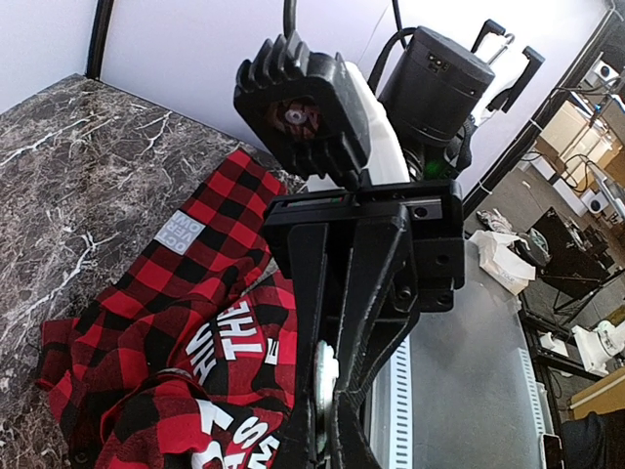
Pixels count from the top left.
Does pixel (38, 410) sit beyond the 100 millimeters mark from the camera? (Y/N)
Y.
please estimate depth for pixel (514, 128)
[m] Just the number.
0.629
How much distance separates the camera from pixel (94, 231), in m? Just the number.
0.397
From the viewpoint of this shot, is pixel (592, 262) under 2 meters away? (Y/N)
N.
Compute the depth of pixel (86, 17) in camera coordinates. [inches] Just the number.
21.2
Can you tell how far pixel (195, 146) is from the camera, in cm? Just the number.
61.8
